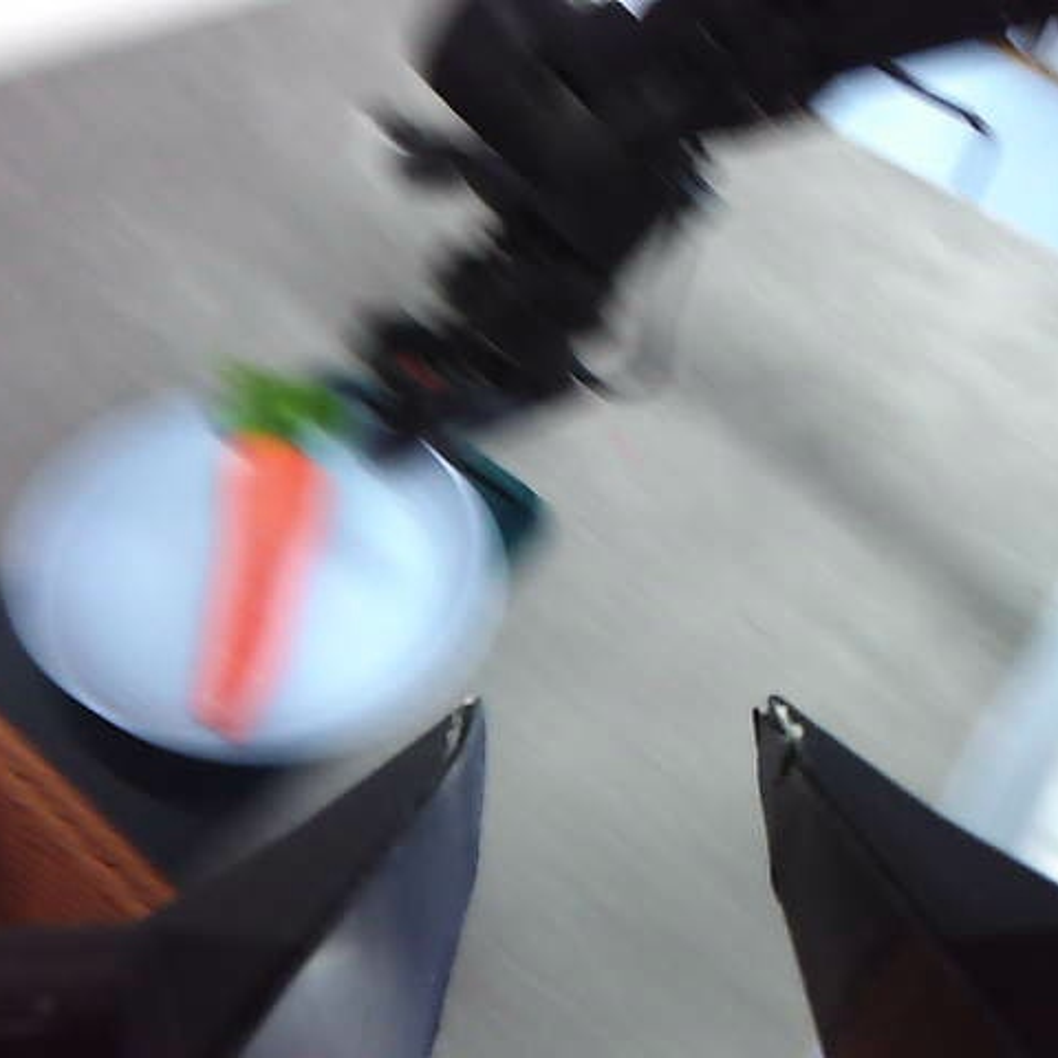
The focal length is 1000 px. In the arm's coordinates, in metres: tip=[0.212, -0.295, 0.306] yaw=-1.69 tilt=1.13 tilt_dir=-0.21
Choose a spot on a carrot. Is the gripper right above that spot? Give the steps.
Carrot: at (272, 490)
Where the gripper would land: below the image
Gap right in the image: about -0.122 m
Gap up in the image: about 0.265 m
Image right, in the arm's axes = (cos(yaw), sin(yaw)) = (cos(-1.69), sin(-1.69)) = (-0.119, -0.993)
Image up, in the arm's axes = (-sin(yaw), cos(yaw)) = (0.993, -0.119)
Move = gap right * image right + gap up * image up = -0.122 * (-0.119, -0.993) + 0.265 * (0.993, -0.119) = (0.278, 0.090) m
Target = tip + move = (0.212, -0.295) + (0.278, 0.090) = (0.490, -0.205) m
Distance to move = sqrt(0.278^2 + 0.090^2) = 0.292 m
Lined up (within 0.02 m)? 0.292 >= 0.02, so no
